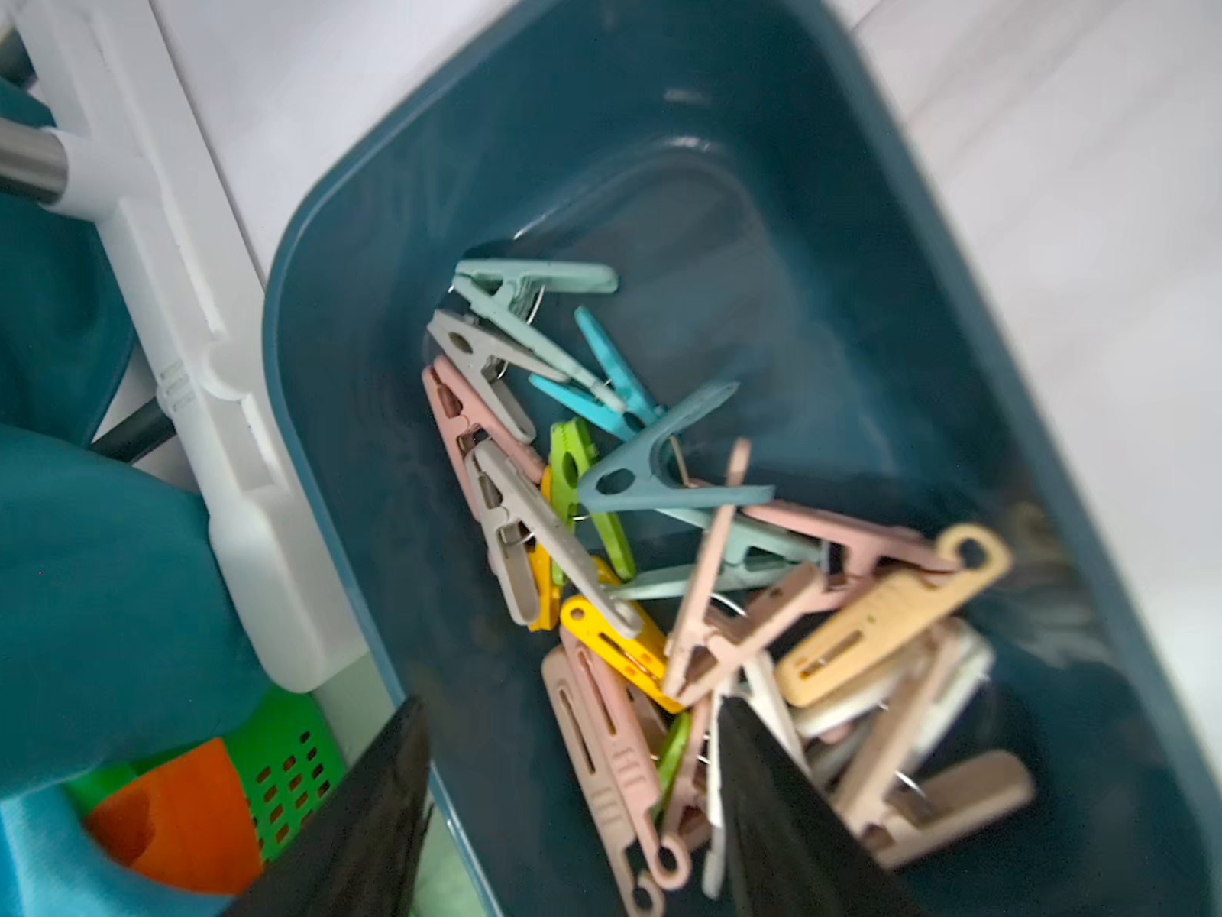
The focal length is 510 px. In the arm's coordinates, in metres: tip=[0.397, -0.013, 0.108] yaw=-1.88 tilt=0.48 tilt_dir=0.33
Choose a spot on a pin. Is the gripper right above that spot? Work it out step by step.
Pin: at (626, 482)
Where the gripper would land: (643, 588)
Error right in the image ≈ -0.005 m
Error up in the image ≈ 0.033 m
Image right, in the arm's axes = (cos(yaw), sin(yaw)) = (cos(-1.88), sin(-1.88)) = (-0.304, -0.953)
Image up, in the arm's axes = (-sin(yaw), cos(yaw)) = (0.953, -0.304)
Move = error right × image right + error up × image up = -0.005 × (-0.304, -0.953) + 0.033 × (0.953, -0.304) = (0.033, -0.005) m
New position = tip + move = (0.397, -0.013) + (0.033, -0.005) = (0.430, -0.018) m
Distance to move = √(0.033² + (-0.005)²) = 0.033 m
Lined up (within 0.02 m)? 0.033 ≥ 0.02, so no
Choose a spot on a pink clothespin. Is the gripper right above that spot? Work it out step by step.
Pink clothespin: at (866, 539)
Where the gripper would land: (643, 588)
Error right in the image ≈ 0.064 m
Error up in the image ≈ 0.021 m
Image right, in the arm's axes = (cos(yaw), sin(yaw)) = (cos(-1.88), sin(-1.88)) = (-0.304, -0.953)
Image up, in the arm's axes = (-sin(yaw), cos(yaw)) = (0.953, -0.304)
Move = error right × image right + error up × image up = 0.064 × (-0.304, -0.953) + 0.021 × (0.953, -0.304) = (0.001, -0.067) m
New position = tip + move = (0.397, -0.013) + (0.001, -0.067) = (0.398, -0.080) m
Distance to move = √(0.001² + (-0.067)²) = 0.067 m
Lined up (within 0.02 m)? 0.067 ≥ 0.02, so no
